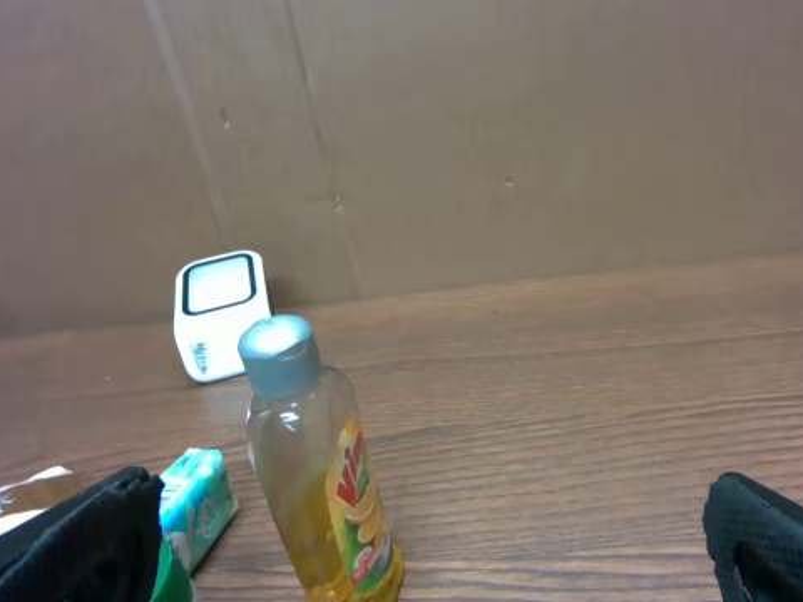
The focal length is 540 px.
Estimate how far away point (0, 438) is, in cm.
49.1
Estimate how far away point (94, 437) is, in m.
0.471
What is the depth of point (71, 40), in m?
0.556
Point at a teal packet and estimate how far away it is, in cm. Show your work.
Pixel: (196, 509)
Endpoints: (181, 458), (209, 548)
Size in pixels = √((209 − 181)² + (548 − 458)²) = 94 px
Real size ≈ 5.7 cm
Depth = focal length × real size / size in pixels = 540 × 5.7 / 94 = 32.7 cm
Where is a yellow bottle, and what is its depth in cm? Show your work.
Pixel: (308, 454)
Endpoints: (260, 480), (366, 449)
Size in pixels = √((366 − 260)² + (480 − 449)²) = 110 px
Real size ≈ 4.8 cm
Depth = focal length × real size / size in pixels = 540 × 4.8 / 110 = 23.6 cm
